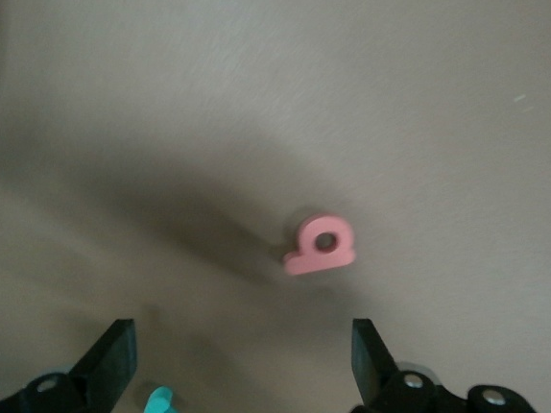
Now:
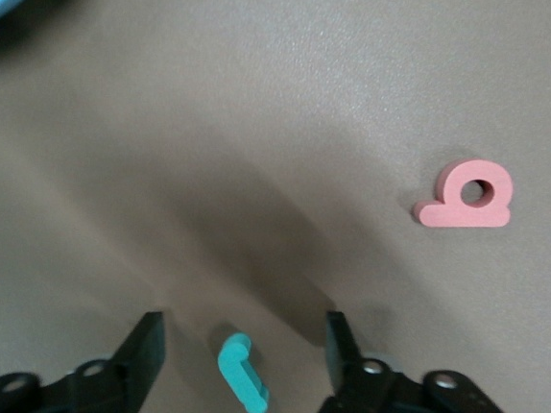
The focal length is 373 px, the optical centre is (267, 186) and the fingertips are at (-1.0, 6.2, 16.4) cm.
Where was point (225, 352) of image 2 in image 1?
[149, 407]
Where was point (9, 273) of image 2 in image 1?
out of view
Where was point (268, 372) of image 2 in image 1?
out of view
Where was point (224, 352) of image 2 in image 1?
[148, 407]
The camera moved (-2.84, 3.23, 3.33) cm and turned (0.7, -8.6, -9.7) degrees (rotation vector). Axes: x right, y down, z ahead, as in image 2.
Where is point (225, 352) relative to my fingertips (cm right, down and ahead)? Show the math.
In image 1: (149, 407)
Lens distortion: small
Corrected for the turn = (149, 407) rotated by (-0.7, 8.6, 9.7) degrees = (173, 386)
Disparity in x = 173 - 225 = -52 px
Pixels from centre = 173 - 267 = -94 px
Depth = (focal length * move right - pixels from centre * move ahead) / disparity = (373 * (-2.84) - (-94) * 3.33) / (-52) = (-1059.32 - (-313.02)) / (-52) = -746.3 / (-52) = 14.4 cm
Right of the camera = (x - centre x) * depth / focal length = (225 - 267) * 14.4 / 373 = -1.6 cm
Down from the camera = (y - centre y) * depth / focal length = (352 - 186) * 14.4 / 373 = 6.4 cm
From the fingertips = (right, down, depth) - fingertips = (-1.6, 6.4, 14.4) - (-1.0, 6.2, 16.4) = (-0.6, 0.2, -2.0) cm
Between the fingers? yes
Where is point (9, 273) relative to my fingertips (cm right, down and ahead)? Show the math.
In image 1: out of view, so can't triangulate
Depth: about 15.9 cm
Right of the camera: about -11.2 cm
Down from the camera: about 3.7 cm
From the fingertips = (right, down, depth) - fingertips = (-11.2, 3.7, 15.9) - (-1.0, 6.2, 16.4) = (-10.2, -2.5, -0.5) cm
Between the fingers? no
